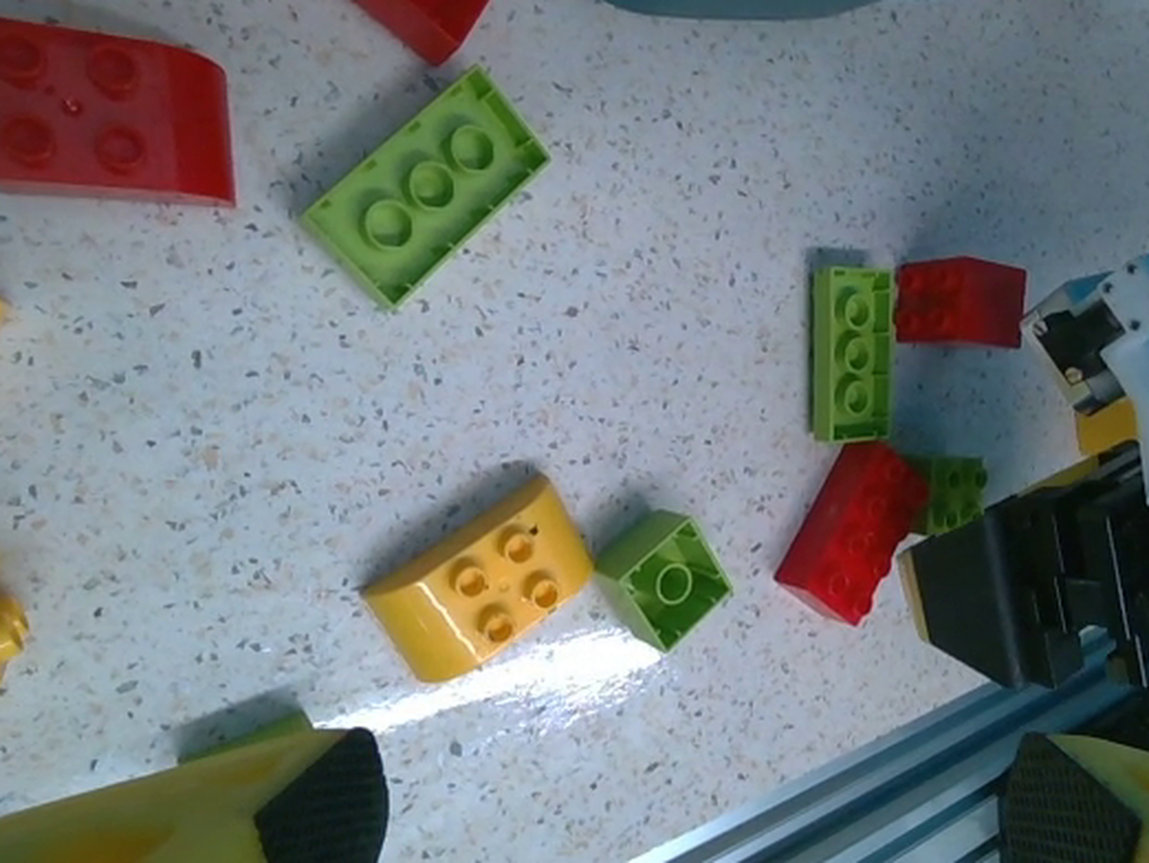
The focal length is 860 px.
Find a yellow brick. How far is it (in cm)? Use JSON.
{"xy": [456, 604], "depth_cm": 23.3}
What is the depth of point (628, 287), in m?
0.276
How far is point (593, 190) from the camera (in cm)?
26.5
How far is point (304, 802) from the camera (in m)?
0.076
